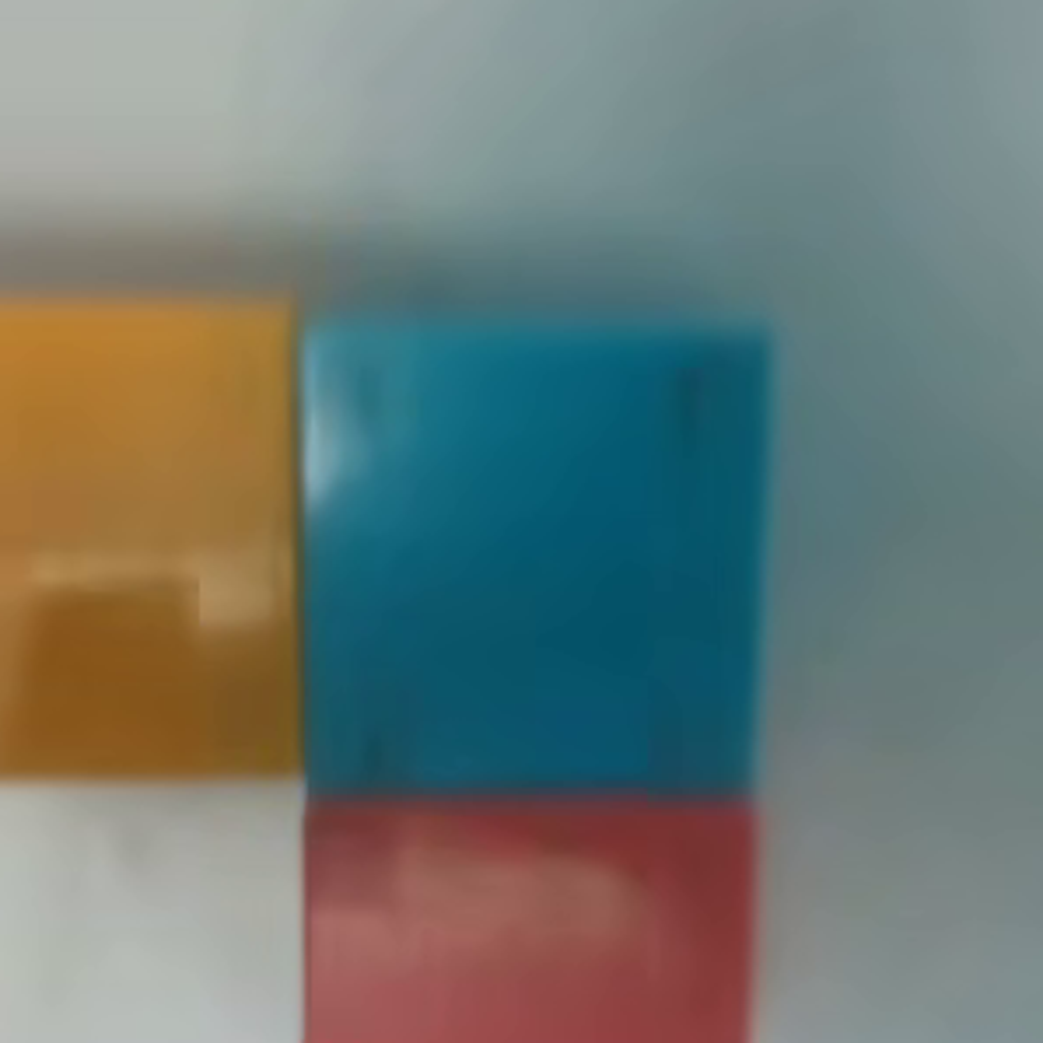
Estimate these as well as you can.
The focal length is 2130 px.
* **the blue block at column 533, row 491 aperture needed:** 1.6 inches
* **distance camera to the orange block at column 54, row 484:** 7.3 inches
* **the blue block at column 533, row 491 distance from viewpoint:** 7.3 inches
